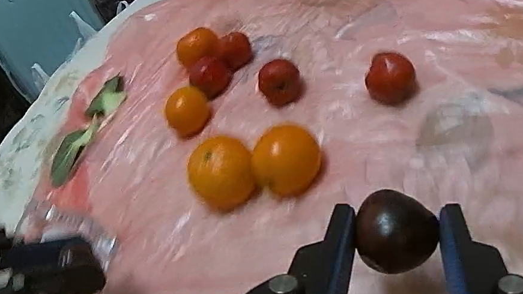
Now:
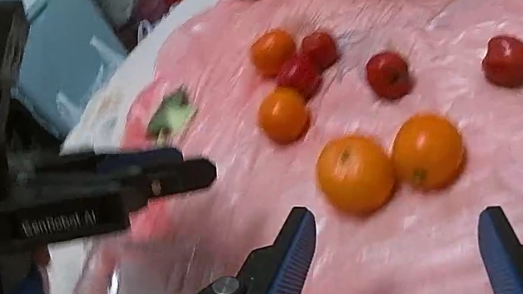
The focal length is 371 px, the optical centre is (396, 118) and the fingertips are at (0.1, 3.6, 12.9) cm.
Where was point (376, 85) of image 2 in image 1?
[264, 91]
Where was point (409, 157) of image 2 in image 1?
[263, 163]
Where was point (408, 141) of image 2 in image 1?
[265, 148]
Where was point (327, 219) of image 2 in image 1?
[195, 210]
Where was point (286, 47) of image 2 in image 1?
[205, 45]
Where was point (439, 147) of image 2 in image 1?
[289, 158]
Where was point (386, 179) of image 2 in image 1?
[246, 181]
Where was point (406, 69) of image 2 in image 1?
[297, 78]
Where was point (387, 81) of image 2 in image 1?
[274, 88]
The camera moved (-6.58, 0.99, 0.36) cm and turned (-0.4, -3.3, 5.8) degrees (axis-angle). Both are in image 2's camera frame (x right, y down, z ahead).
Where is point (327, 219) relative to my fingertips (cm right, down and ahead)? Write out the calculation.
Match in image 1: (195, 210)
Lens distortion: too large to triangulate
Depth by eye ~ 20.3 cm
Right of the camera ~ -3.9 cm
Down from the camera ~ 5.8 cm
From the fingertips = (right, down, depth) - fingertips = (-3.9, 5.8, 20.3) - (0.1, 3.6, 12.9) = (-4.0, 2.2, 7.4) cm
Between the fingers? no
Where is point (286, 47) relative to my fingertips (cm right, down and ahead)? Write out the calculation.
Match in image 1: (205, 45)
Lens distortion: too large to triangulate
Depth by eye ~ 30.5 cm
Right of the camera ~ -9.5 cm
Down from the camera ~ -6.1 cm
From the fingertips = (right, down, depth) - fingertips = (-9.5, -6.1, 30.5) - (0.1, 3.6, 12.9) = (-9.6, -9.7, 17.6) cm
Between the fingers? no
